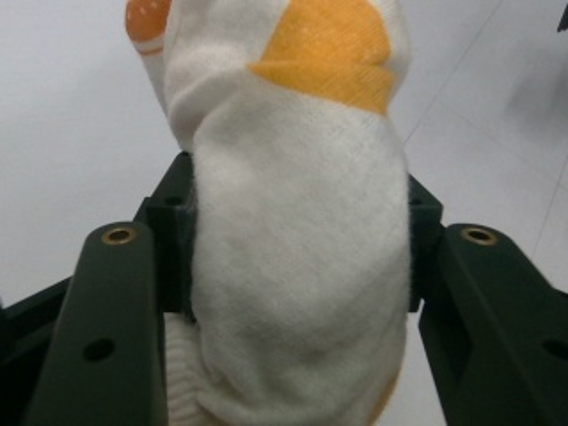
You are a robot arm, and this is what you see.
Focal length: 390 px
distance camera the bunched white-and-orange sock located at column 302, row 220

The bunched white-and-orange sock located at column 302, row 220 sits about 7.2 centimeters away.

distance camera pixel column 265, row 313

Pixel column 265, row 313 sits about 7.2 centimeters away.

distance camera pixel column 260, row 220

Pixel column 260, row 220 sits about 7.3 centimeters away.

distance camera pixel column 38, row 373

Pixel column 38, row 373 sits about 6.3 centimeters away.

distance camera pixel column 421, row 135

Pixel column 421, row 135 sits about 24.3 centimeters away.

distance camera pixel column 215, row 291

Pixel column 215, row 291 sits about 7.6 centimeters away.

